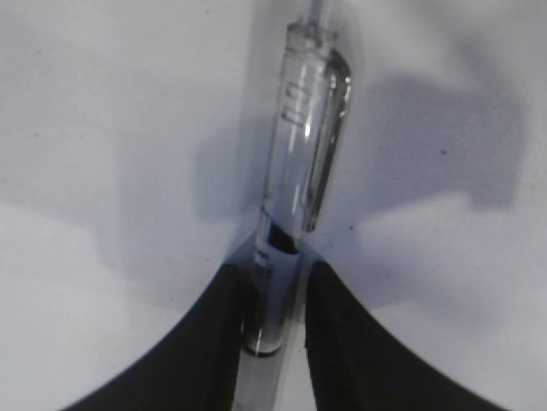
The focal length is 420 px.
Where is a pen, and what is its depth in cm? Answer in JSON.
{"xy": [316, 76], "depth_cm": 9.0}
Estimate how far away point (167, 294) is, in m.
0.12
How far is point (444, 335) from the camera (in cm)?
12.5
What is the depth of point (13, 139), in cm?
10.2
